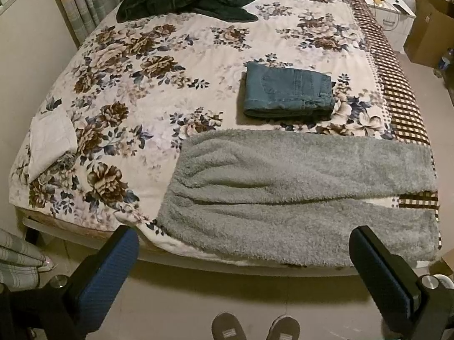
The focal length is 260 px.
**Give the true size of the dark blue garment @ (276, 93) along its longest axis. (in m)**
0.322 m end to end.

**Can you tell me which is farther away, the dark blue garment @ (276, 93) or the floral bed cover?**
The floral bed cover is deeper.

**How far is the floral bed cover @ (143, 85) away from the dark blue garment @ (276, 93), in m?**
Looks like 0.602 m.

